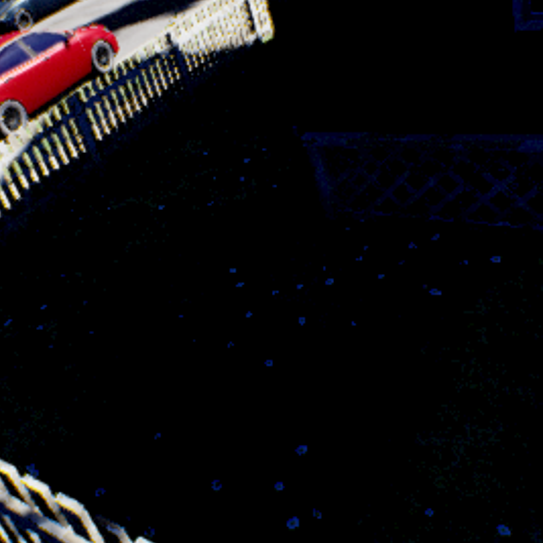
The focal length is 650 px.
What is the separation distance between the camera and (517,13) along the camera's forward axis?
4.96m

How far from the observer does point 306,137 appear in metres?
6.50

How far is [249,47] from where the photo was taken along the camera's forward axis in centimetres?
1250

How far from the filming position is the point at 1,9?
799 inches

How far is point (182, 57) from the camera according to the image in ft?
35.1

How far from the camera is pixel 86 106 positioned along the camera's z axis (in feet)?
29.9

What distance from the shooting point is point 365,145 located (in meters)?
6.23
